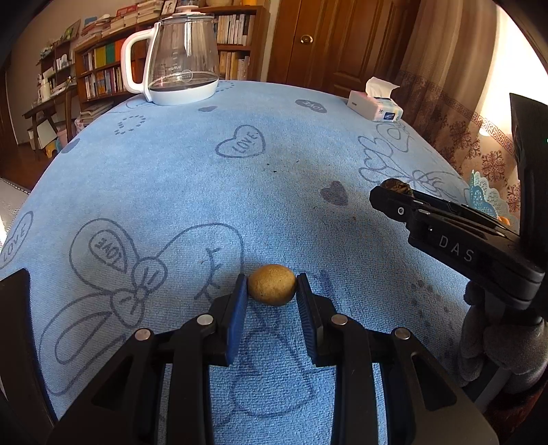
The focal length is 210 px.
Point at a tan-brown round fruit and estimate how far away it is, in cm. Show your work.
Position in the image: (273, 284)
Opposite edges: (271, 264), (271, 305)
Apparent size = 305 − 264 = 41 px
Actual size ≈ 2.3 cm
Distance = focal length × actual size / apparent size = 210 × 2.3 / 41 = 11.8 cm
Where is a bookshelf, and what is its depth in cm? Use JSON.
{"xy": [256, 50], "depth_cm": 87.9}
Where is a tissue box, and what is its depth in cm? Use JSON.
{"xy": [373, 109], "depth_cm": 38.2}
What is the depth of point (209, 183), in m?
0.187
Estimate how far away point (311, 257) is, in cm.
15.3
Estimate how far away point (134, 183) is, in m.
0.173
